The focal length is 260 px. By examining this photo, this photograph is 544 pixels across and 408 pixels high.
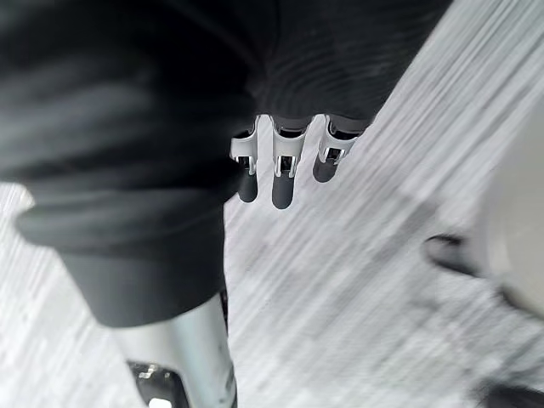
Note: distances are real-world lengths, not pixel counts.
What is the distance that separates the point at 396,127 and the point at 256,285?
1.614 feet

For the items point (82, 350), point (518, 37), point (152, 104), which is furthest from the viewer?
point (82, 350)

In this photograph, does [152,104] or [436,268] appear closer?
[152,104]

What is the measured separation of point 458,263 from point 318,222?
10.77 inches

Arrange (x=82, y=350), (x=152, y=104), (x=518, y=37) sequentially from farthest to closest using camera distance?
1. (x=82, y=350)
2. (x=518, y=37)
3. (x=152, y=104)

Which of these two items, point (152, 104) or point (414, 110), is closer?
point (152, 104)

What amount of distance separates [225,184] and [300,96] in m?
0.042

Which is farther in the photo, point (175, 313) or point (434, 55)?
point (434, 55)

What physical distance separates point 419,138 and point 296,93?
21.34 inches

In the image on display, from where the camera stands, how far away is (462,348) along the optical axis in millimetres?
462

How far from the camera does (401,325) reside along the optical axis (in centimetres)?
51.0

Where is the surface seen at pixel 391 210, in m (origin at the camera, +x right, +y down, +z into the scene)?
(0.261, -0.009, 0.530)

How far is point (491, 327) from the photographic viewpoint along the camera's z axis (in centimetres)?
44.5

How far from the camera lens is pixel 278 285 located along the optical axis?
0.639 metres

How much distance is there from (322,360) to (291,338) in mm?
83

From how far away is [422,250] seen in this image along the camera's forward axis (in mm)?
501

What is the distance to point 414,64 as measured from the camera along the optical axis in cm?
53.2

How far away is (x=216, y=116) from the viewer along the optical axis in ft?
0.170

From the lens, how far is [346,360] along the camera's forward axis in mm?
551

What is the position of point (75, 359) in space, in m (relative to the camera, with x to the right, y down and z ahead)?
(-0.806, 0.618, 1.084)

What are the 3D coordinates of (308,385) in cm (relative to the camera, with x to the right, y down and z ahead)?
(10.1, 38.9, 58.5)

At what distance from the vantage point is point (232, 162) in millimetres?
61

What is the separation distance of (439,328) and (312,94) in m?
0.568
